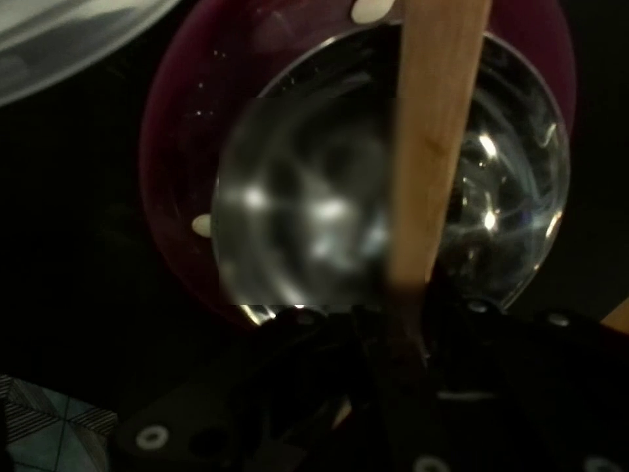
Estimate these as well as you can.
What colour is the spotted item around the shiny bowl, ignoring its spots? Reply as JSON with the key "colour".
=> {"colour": "maroon"}
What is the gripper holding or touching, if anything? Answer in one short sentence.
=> The gripper appears to be holding a long, flat wooden handle.
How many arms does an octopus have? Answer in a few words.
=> Eight arms
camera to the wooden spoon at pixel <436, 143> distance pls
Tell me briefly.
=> The camera is separated from the wooden spoon at pixel <436, 143> by 11.1 cm.
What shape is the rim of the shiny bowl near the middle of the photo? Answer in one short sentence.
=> The rim of the shiny bowl is round.
